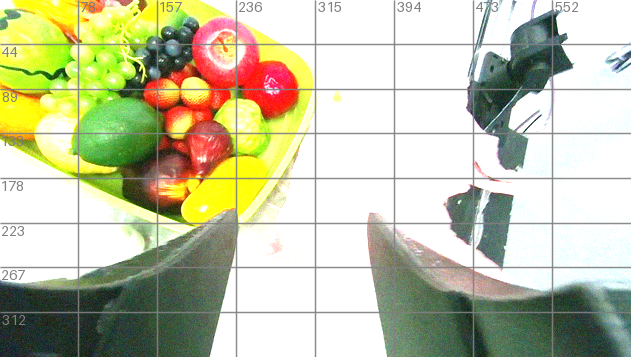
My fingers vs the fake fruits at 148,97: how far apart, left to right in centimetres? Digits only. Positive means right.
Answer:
-18.6
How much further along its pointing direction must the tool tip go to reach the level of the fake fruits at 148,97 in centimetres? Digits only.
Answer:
22.3
